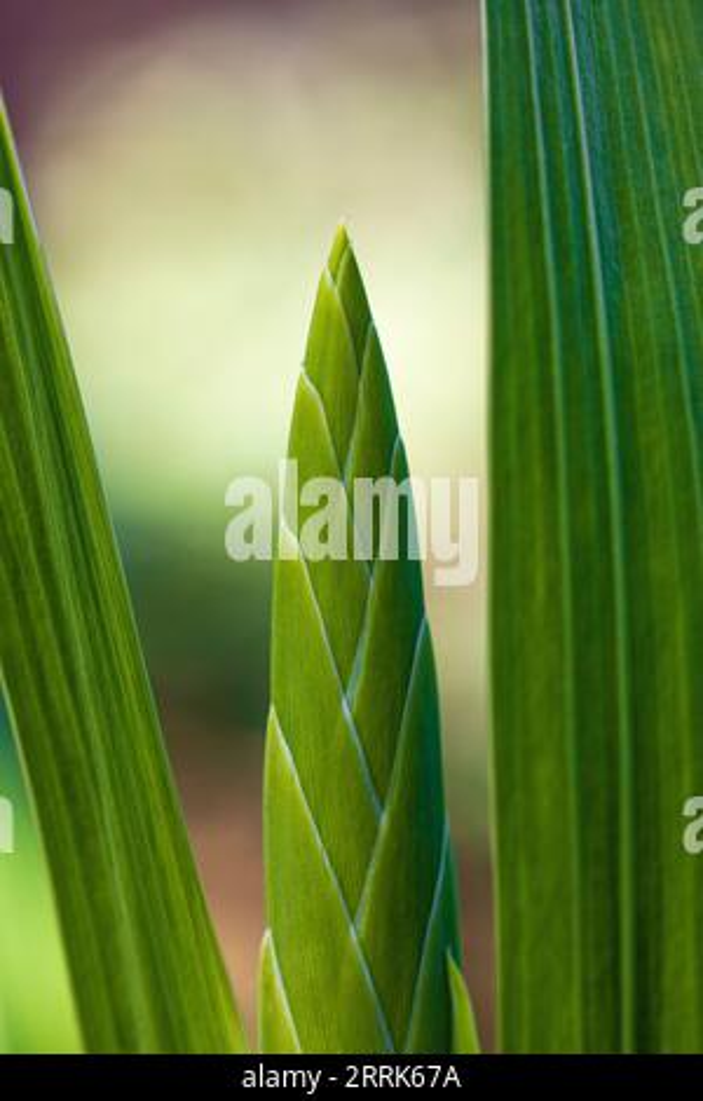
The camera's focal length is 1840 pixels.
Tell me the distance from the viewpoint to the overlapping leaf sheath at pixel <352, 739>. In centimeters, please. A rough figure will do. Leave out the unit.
19
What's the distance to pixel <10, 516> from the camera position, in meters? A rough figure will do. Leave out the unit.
0.20
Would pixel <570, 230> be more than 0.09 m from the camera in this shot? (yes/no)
yes
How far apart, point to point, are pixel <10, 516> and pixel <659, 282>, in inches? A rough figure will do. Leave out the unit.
3
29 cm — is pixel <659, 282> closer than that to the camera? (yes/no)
yes
